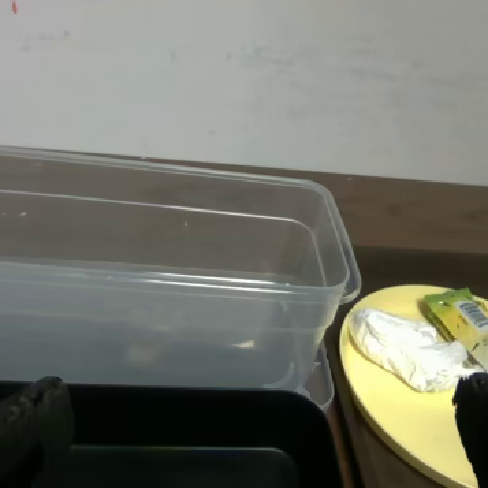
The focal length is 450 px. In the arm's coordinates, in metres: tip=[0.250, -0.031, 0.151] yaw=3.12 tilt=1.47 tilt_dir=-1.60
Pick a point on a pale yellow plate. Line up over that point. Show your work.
Pale yellow plate: at (409, 414)
Going straight down, the gripper lands: below the image
Gap right in the image ≈ 0.121 m
Gap up in the image ≈ 0.124 m
Image right, in the arm's axes = (cos(yaw), sin(yaw)) = (cos(3.12), sin(3.12)) = (-1.000, 0.022)
Image up, in the arm's axes = (-sin(yaw), cos(yaw)) = (-0.022, -1.000)
Move = gap right × image right + gap up × image up = 0.121 × (-1.000, 0.022) + 0.124 × (-0.022, -1.000) = (-0.124, -0.121) m
New position = tip + move = (0.250, -0.031) + (-0.124, -0.121) = (0.126, -0.152) m
Length of the move = √((-0.124)² + (-0.121)²) = 0.173 m
Lined up before the move (within 0.02 m)? 0.173 ≥ 0.02, so no
